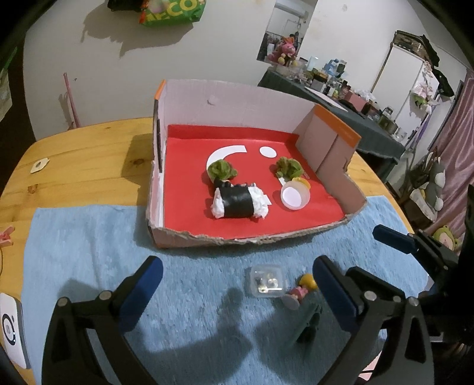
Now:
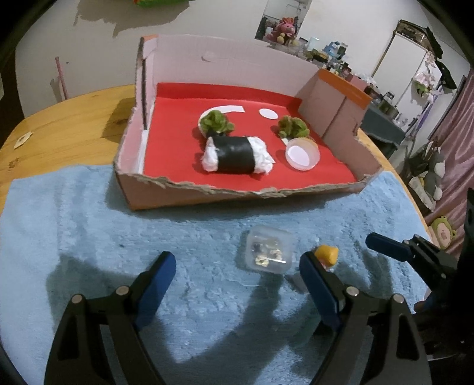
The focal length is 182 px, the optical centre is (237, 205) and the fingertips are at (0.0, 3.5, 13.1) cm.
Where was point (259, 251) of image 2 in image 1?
[260, 283]
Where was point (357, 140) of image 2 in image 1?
[346, 177]
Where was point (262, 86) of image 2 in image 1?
[262, 126]
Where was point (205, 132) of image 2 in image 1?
[212, 179]
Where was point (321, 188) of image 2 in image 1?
[308, 231]
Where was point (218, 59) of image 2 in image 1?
[222, 103]
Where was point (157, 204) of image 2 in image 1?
[178, 246]
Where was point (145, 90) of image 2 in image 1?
[159, 141]
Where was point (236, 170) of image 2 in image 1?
[238, 215]
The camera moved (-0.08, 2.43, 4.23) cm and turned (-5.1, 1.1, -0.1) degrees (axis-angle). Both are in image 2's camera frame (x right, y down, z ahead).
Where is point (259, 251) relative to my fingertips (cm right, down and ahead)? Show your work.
Same point in image 1: (260, 283)
Lens distortion: too large to triangulate
Estimated depth ≈ 13.2 cm
Right of the camera = (x - centre x) × depth / focal length = (259 - 237) × 13.2 / 182 = 1.6 cm
Down from the camera = (y - centre y) × depth / focal length = (251 - 205) × 13.2 / 182 = 3.3 cm
Offset = (right, down, depth) - fingertips = (1.6, 3.3, 13.2) - (0.0, 3.5, 13.1) = (1.6, -0.2, 0.1) cm
Between the fingers? yes
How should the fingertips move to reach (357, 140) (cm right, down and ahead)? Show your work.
Same point in image 1: (346, 177)
Lens distortion: too large to triangulate
Estimated depth ≈ 20.3 cm
Right of the camera ≈ 16.9 cm
Down from the camera ≈ -9.2 cm
Offset = (right, down, depth) - fingertips = (16.9, -9.2, 20.3) - (0.0, 3.5, 13.1) = (16.9, -12.7, 7.2) cm
Between the fingers? no
